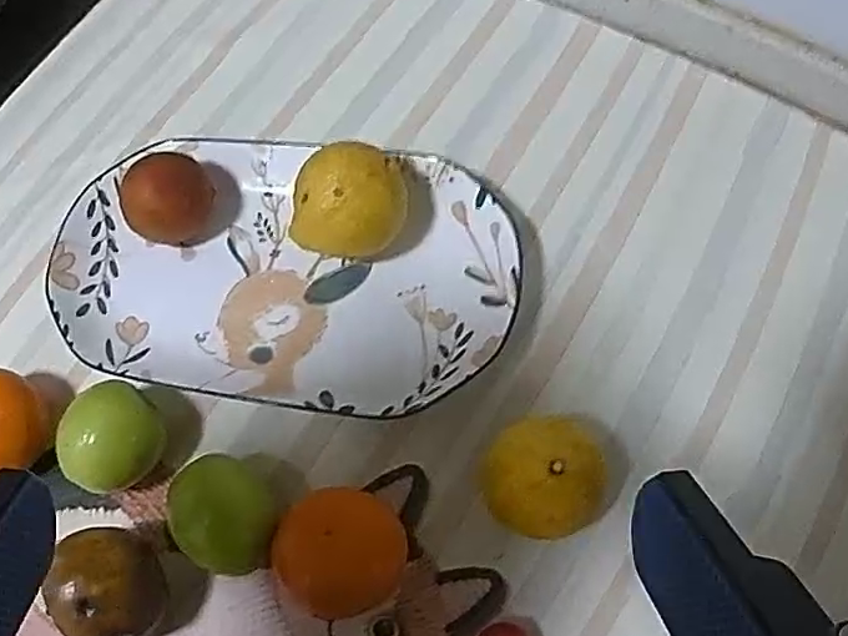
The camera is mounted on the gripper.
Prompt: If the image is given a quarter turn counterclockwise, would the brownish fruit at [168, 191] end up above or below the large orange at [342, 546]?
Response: below

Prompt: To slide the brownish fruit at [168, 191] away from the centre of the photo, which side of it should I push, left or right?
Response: right

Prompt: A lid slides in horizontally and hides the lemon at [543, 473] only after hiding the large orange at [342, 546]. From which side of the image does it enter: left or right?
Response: left

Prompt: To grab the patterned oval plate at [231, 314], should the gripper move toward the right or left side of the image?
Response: left

